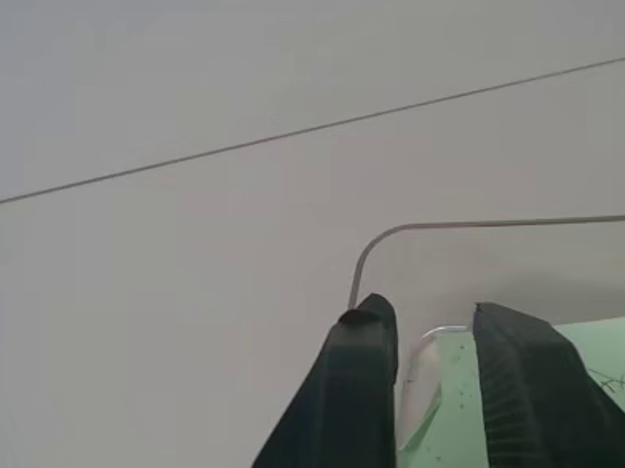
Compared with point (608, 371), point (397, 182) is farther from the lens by 11.6 cm.
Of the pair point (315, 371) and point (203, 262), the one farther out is point (203, 262).
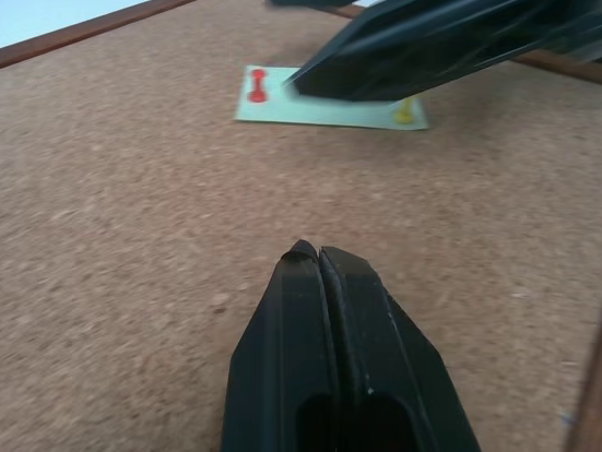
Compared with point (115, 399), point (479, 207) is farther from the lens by 4.8 cm.
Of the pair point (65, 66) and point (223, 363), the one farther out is point (65, 66).
